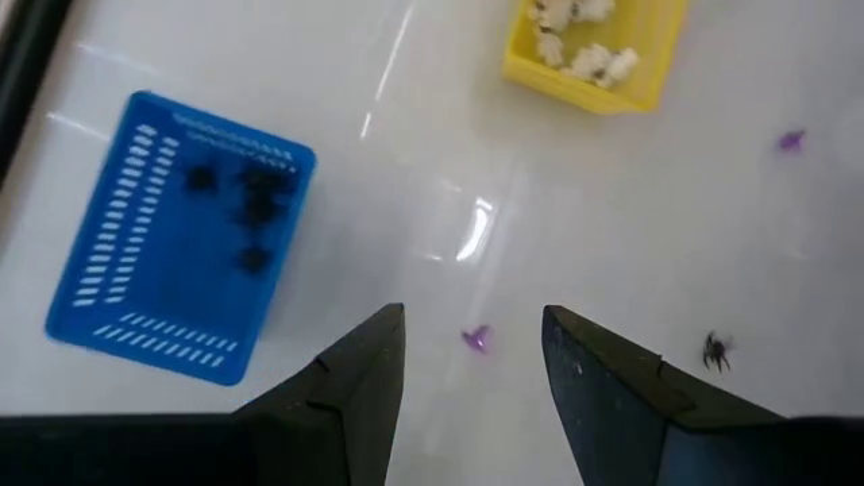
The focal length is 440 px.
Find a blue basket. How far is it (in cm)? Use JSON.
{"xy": [166, 289], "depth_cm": 30.5}
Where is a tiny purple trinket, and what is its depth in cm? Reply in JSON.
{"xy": [475, 338], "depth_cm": 34.0}
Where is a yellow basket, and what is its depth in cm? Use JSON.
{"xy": [640, 27], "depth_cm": 34.2}
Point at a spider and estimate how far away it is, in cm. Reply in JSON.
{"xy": [718, 346], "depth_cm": 36.7}
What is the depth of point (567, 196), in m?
0.351
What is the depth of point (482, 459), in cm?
34.0
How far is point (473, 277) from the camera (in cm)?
34.0
